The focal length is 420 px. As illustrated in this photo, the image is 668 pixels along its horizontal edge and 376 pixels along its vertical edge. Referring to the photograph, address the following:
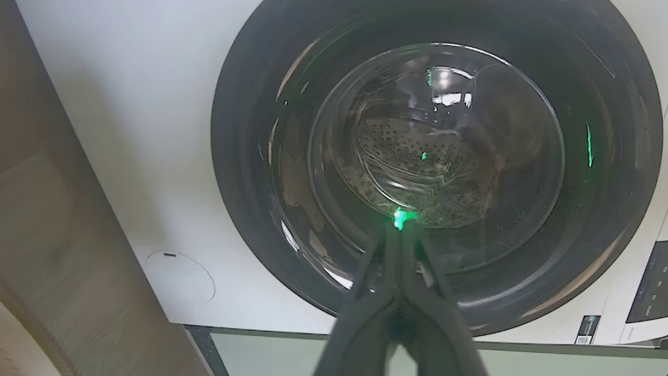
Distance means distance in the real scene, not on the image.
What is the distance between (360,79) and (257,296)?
15.42 inches

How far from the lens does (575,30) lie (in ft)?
1.07

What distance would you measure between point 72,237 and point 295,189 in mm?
320

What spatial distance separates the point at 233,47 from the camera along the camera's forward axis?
0.42m

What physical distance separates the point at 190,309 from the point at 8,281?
258mm

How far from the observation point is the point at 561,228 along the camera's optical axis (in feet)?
1.51

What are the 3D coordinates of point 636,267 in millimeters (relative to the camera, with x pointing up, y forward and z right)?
(-107, 497, 402)

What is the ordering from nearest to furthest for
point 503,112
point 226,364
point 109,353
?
point 503,112 → point 109,353 → point 226,364

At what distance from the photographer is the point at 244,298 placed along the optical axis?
682 millimetres

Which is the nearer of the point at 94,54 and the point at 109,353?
the point at 94,54

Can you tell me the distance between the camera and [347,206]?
0.53m

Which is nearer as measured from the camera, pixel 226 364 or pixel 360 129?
pixel 360 129

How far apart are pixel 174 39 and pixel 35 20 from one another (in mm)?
167

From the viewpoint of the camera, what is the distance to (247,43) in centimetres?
41.3

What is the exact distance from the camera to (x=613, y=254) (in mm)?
442

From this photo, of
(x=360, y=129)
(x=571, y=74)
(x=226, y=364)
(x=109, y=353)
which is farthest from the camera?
(x=226, y=364)

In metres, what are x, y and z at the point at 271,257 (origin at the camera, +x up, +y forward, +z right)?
(-0.088, 0.549, -0.077)

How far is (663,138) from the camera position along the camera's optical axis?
40.0 centimetres

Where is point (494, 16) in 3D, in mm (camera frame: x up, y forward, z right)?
(153, 350, 141)

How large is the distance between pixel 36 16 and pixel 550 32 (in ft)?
1.76

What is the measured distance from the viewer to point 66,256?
60.4 centimetres

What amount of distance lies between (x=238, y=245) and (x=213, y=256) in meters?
0.05

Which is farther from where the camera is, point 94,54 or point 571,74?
point 94,54
